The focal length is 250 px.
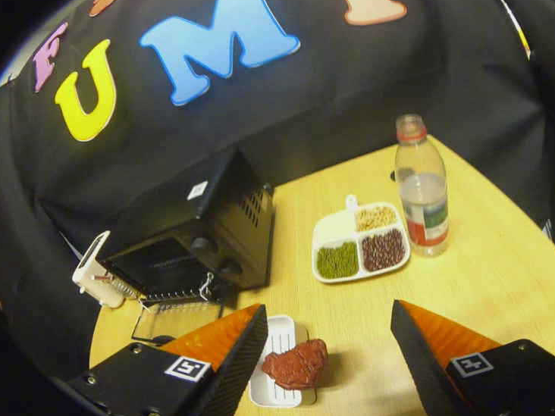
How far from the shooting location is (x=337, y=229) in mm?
428

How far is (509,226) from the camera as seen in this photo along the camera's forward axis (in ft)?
0.82

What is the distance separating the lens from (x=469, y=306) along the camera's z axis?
8.39 inches

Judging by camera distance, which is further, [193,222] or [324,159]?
[324,159]

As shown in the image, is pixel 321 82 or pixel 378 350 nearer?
pixel 378 350

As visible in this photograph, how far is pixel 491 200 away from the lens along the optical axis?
30.7 cm

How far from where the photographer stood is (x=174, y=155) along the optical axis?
0.63 metres

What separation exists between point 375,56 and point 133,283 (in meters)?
0.81

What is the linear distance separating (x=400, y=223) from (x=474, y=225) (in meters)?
0.13

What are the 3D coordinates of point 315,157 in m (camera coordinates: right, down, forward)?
(0.097, -0.151, 0.618)

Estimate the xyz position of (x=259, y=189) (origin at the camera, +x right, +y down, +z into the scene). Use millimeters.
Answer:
(-40, -47, 538)

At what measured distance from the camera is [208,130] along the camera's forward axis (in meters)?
0.59

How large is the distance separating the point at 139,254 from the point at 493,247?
25.60 inches

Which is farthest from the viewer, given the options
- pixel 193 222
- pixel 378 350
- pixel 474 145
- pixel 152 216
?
pixel 474 145

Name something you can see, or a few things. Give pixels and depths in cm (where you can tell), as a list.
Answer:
- water bottle (422, 189)
- wooden table (506, 283): 19.9 cm
- white toaster (92, 278)
- small white dish (277, 397)
- black electric oven (195, 235): 33.8 cm

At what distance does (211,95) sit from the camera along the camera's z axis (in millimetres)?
534

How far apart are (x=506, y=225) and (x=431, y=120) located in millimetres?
398

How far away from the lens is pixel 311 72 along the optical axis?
0.48 meters
